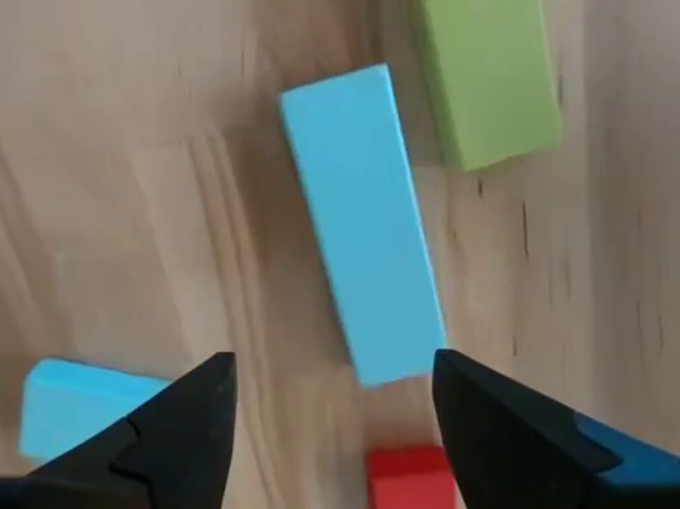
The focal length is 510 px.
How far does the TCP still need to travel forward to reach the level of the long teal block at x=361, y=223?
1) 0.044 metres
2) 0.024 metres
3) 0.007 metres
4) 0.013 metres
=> 1
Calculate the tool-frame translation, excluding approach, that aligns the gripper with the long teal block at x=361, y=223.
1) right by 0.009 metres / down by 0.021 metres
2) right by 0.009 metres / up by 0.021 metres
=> 2
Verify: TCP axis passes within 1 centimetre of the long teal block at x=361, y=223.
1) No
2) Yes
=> 1
